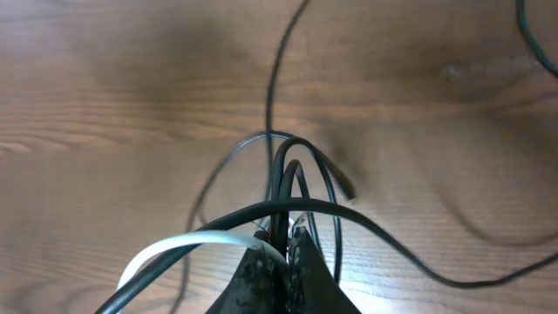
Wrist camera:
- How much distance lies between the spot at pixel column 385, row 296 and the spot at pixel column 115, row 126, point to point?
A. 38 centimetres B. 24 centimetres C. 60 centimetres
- A
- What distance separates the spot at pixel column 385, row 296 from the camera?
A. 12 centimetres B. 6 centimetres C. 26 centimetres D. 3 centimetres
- C
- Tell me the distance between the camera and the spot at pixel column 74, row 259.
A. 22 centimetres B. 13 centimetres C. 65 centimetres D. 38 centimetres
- D
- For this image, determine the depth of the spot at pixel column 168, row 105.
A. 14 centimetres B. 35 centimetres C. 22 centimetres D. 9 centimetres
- B
